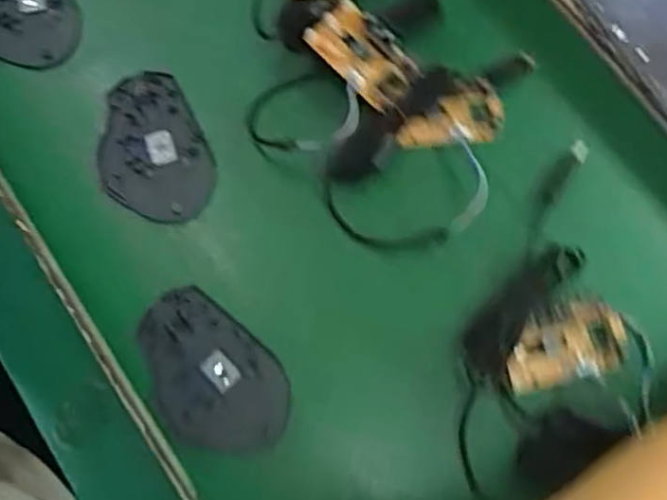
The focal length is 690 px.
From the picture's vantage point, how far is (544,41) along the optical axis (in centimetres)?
50.8

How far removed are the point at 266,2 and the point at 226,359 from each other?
239 mm

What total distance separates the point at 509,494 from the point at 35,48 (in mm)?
440

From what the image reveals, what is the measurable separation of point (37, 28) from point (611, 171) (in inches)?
16.57

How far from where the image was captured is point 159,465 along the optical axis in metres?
0.419

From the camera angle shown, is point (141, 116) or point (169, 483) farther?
point (141, 116)

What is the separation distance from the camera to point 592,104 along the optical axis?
49.4 cm

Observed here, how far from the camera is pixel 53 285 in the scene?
448 mm

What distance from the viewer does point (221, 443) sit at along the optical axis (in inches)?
16.83

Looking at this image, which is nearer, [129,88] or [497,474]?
[497,474]

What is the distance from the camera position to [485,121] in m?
0.487

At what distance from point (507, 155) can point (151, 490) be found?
319 mm

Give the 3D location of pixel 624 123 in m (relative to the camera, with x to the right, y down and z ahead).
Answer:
(0.205, -0.089, 0.492)

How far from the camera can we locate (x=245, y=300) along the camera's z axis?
536 millimetres

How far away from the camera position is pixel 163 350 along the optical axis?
43.7 cm

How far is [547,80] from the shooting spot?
1.630 ft

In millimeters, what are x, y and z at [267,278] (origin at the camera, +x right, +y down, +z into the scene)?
(-51, 22, 537)

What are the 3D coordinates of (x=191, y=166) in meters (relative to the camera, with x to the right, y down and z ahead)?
(-0.098, -0.058, 0.471)

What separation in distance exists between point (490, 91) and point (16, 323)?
35.2 cm

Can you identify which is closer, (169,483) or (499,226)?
(169,483)

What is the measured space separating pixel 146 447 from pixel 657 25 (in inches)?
18.31
